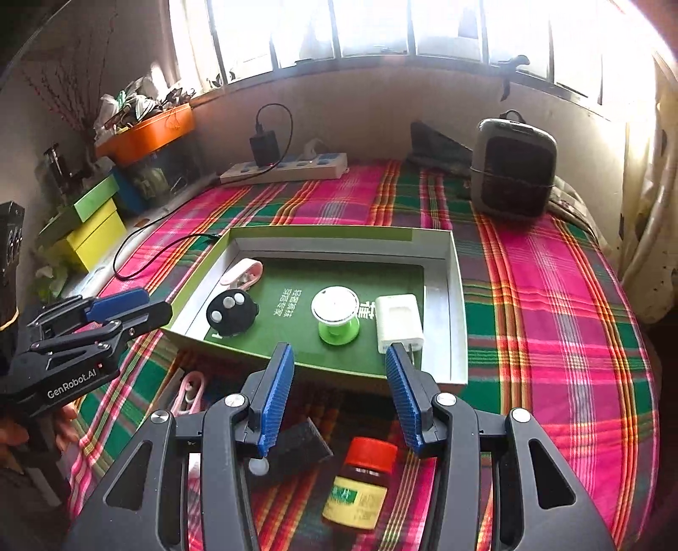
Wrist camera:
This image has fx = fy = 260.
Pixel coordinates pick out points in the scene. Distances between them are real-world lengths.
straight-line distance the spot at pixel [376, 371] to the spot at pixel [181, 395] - 14.8cm.
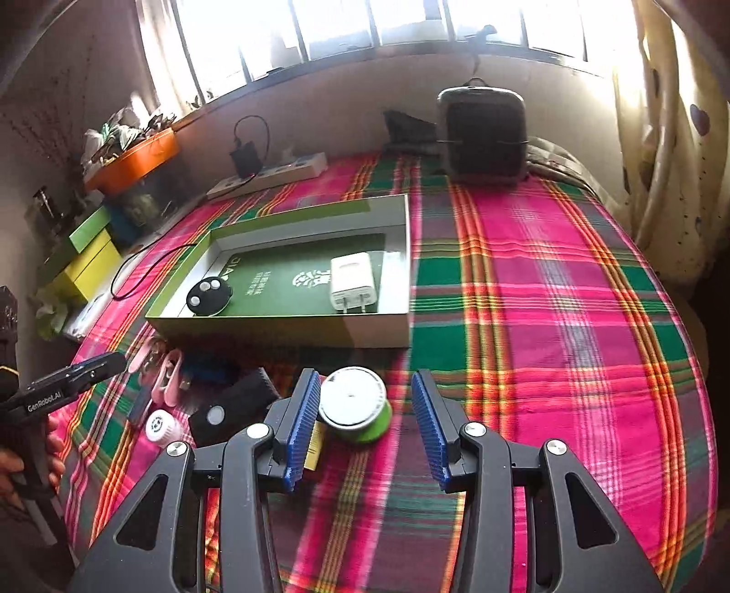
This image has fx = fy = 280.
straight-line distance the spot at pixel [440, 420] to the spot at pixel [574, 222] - 29.5cm.
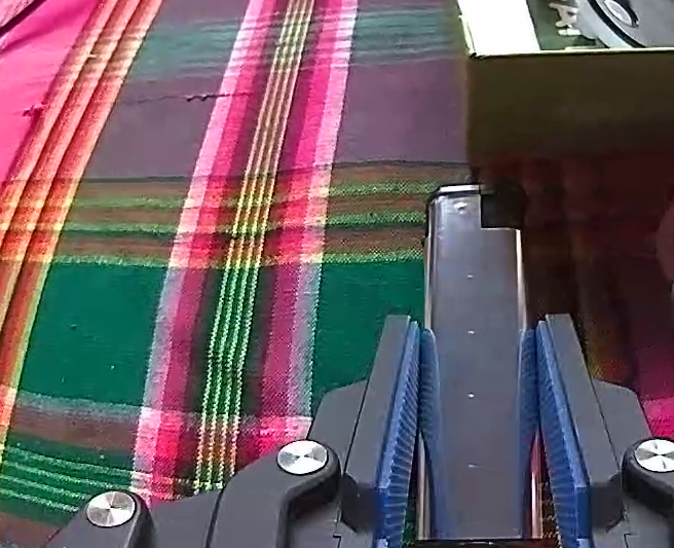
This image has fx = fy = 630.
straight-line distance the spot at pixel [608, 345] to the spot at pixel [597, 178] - 4.4cm.
